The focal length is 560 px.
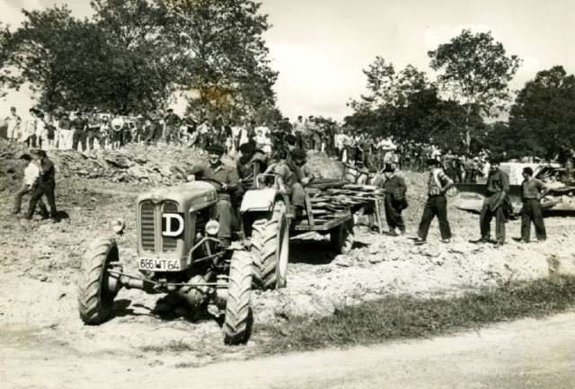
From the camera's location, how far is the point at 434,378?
219 inches

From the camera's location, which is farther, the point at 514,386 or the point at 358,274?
the point at 358,274

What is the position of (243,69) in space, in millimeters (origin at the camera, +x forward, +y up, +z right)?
(36156, 8129, -2895)

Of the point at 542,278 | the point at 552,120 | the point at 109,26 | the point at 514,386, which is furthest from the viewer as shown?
the point at 552,120

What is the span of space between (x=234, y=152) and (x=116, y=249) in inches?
675

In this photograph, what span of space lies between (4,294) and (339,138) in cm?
2045

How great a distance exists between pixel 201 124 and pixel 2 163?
8.78 m

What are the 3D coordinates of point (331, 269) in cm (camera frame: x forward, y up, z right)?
(1034, -139, 81)

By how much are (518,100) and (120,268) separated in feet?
239

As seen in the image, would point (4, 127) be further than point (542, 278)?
Yes

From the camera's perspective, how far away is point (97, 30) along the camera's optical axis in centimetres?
3719

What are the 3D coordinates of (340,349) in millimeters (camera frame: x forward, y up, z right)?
(6418, -1796, 618)

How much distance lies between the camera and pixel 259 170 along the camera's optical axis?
33.2 ft

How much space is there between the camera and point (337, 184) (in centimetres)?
1297

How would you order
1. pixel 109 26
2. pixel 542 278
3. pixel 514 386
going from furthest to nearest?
pixel 109 26 > pixel 542 278 > pixel 514 386

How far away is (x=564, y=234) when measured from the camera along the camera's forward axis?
1448 cm

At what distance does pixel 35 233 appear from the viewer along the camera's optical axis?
1277 centimetres

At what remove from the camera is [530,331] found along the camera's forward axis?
7.18 meters

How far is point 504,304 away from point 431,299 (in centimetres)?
103

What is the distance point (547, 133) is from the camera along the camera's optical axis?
198 feet

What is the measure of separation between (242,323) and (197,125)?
1975 cm

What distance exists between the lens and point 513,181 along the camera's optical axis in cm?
2647

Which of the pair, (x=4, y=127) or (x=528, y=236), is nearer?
(x=528, y=236)
